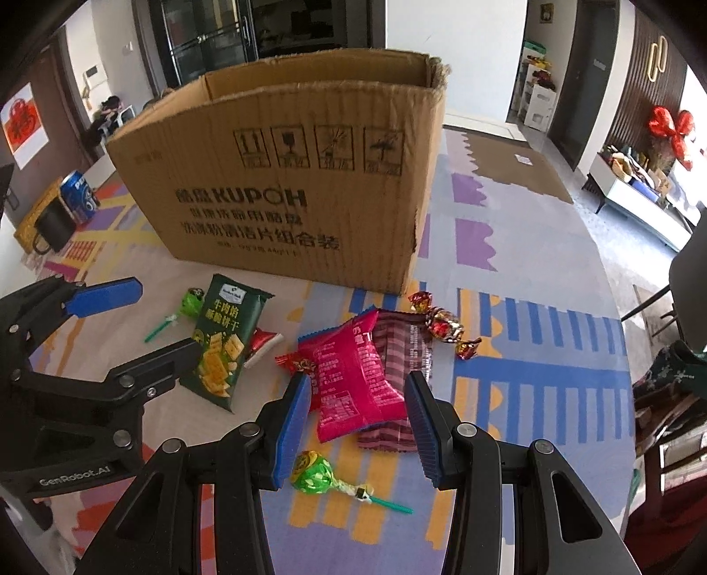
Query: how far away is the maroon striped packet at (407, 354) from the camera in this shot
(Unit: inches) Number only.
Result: 6.8
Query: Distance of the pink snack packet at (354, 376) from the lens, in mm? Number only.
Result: 141
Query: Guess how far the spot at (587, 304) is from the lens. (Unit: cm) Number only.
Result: 19.2
